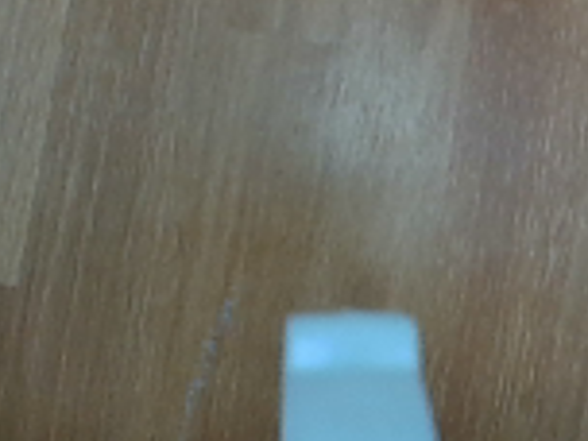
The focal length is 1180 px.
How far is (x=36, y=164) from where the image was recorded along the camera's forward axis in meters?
0.234

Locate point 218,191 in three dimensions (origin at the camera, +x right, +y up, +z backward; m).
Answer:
(-0.015, 0.006, -0.237)

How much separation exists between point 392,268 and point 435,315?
0.041 ft

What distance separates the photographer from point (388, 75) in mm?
239

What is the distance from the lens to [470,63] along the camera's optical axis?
0.241m

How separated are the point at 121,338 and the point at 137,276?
1.3 centimetres

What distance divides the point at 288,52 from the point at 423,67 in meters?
0.028

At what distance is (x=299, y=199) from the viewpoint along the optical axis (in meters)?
0.238

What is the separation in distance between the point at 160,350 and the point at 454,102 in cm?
7.7

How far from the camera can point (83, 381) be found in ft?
0.772

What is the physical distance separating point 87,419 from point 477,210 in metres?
0.088

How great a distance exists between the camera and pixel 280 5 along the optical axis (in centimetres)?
23.8

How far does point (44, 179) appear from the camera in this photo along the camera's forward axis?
9.23 inches

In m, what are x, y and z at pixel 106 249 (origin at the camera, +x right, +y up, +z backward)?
(-0.037, -0.006, -0.236)

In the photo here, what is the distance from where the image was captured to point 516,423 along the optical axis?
242 mm

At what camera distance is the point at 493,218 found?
9.50 inches

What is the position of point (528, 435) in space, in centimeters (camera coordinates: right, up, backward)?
(4.7, -4.3, -24.2)

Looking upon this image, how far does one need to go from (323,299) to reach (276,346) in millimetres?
13
